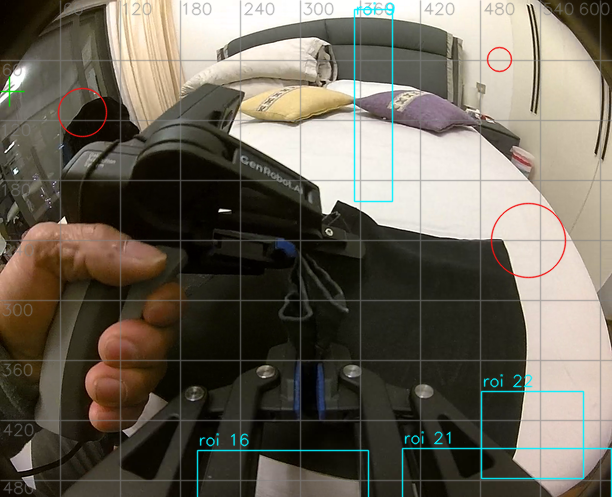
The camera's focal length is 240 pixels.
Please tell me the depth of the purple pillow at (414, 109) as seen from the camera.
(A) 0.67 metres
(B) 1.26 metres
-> (A) 0.67 metres
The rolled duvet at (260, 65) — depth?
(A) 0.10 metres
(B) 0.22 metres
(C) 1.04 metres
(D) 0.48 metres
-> (C) 1.04 metres
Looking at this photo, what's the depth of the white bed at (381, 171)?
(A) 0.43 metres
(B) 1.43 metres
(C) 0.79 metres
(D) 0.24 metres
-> (A) 0.43 metres
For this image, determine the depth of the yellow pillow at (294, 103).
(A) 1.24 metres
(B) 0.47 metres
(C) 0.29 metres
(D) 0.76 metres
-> (D) 0.76 metres
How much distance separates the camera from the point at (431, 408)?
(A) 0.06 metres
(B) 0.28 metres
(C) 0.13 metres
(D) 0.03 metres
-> (A) 0.06 metres
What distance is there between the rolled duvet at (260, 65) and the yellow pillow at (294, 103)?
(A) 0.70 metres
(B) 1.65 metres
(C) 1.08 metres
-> (A) 0.70 metres
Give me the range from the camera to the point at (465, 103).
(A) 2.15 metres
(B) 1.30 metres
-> (B) 1.30 metres
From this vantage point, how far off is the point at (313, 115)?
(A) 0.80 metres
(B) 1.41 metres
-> (A) 0.80 metres
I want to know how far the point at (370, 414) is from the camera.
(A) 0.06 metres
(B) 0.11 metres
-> (A) 0.06 metres
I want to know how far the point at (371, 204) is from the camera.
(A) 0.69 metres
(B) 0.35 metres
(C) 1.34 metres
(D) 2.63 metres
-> (B) 0.35 metres
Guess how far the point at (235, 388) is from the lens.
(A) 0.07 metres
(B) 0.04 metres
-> (A) 0.07 metres
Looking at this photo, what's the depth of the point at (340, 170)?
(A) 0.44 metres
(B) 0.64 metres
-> (A) 0.44 metres
